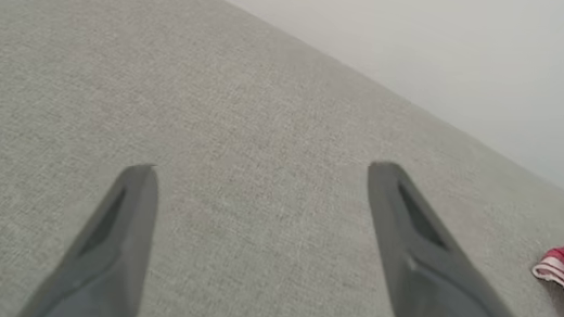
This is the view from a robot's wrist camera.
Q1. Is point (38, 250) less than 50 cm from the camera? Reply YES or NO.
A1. YES

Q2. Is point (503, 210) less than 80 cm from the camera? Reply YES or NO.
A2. YES

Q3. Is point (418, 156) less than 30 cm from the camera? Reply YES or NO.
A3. NO

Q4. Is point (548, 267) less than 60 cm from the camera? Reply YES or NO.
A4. YES

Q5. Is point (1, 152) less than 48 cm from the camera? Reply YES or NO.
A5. YES

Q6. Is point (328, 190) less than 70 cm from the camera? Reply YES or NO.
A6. YES

